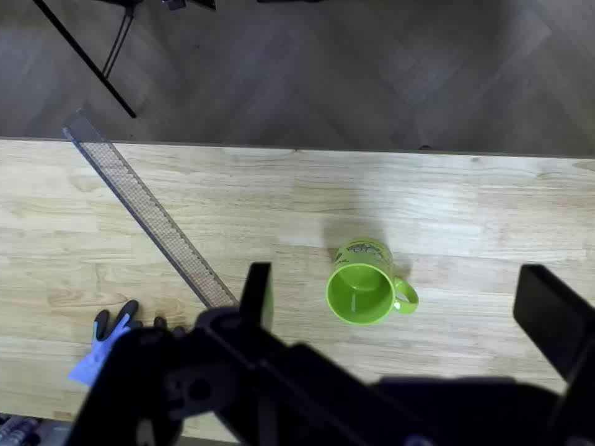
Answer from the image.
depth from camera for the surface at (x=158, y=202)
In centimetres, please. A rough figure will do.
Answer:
roughly 67 centimetres
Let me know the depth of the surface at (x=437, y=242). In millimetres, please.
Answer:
roughly 615 millimetres
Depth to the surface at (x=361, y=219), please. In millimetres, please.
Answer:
roughly 624 millimetres
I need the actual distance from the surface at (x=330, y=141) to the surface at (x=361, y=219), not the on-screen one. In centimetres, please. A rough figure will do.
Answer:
roughly 72 centimetres
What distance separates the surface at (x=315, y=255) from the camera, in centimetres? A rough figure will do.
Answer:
roughly 65 centimetres
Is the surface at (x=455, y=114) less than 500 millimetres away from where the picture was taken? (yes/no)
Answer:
no
